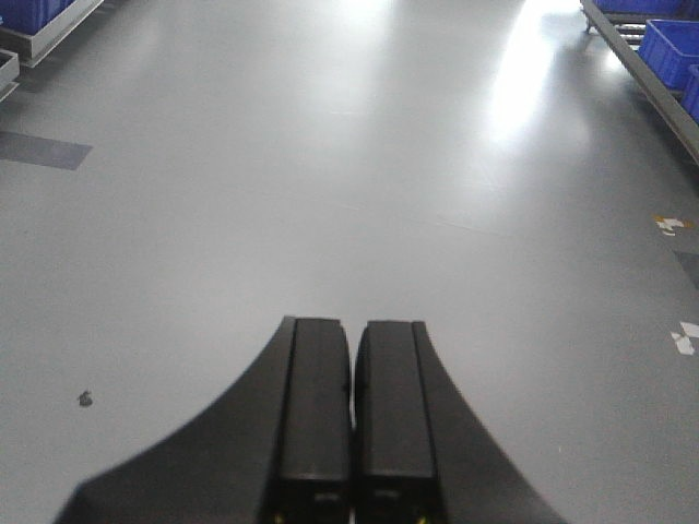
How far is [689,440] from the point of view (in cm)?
121.4

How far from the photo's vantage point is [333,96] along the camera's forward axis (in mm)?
2332

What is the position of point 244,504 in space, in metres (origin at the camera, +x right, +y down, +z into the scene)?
(-0.011, 0.032, 0.066)

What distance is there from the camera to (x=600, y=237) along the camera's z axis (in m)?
1.788

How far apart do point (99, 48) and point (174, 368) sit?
70.85 inches

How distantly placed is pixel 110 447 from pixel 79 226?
66.5 centimetres

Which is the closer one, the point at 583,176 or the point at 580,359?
the point at 580,359

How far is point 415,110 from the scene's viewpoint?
2347mm

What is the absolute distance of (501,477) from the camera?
0.076 m

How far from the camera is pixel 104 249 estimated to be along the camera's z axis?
1.415m

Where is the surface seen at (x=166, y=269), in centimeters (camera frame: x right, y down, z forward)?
(-43.6, 7.9, 138.9)

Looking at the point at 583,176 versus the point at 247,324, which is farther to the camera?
the point at 583,176

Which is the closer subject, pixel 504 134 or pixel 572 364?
pixel 572 364

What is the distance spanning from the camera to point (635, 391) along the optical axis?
1316mm

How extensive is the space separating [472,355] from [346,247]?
0.460 m

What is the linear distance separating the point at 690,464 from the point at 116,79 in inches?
89.58

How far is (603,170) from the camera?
2150 mm
